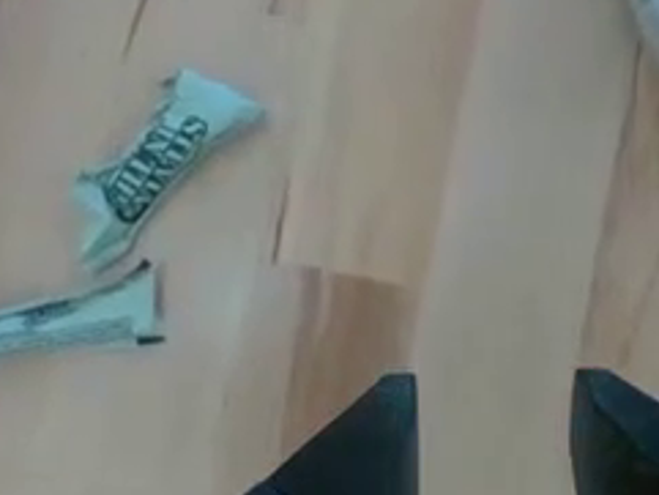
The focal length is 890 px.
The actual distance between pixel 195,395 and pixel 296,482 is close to 157 mm.
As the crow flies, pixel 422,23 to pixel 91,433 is 135 mm.
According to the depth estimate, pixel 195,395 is 228 mm from the camera.
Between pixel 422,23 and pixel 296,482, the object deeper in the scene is pixel 422,23.
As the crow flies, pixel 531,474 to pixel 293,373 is 67 mm.
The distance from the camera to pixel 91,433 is 228 mm.
